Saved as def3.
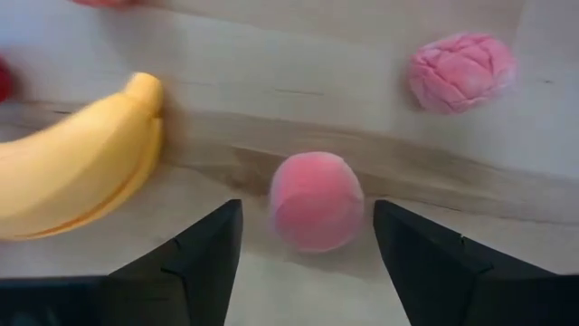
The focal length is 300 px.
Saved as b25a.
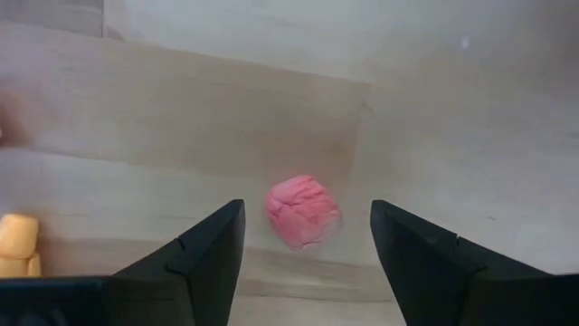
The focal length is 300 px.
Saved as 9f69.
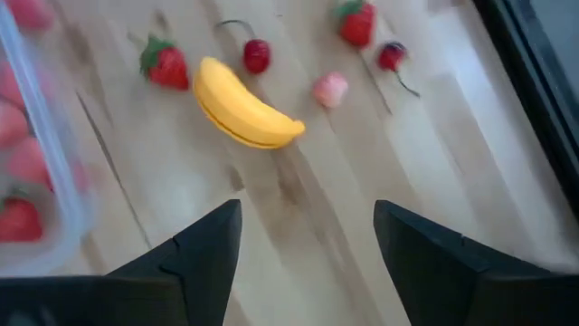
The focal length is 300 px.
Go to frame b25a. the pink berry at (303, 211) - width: 2.2 centimetres
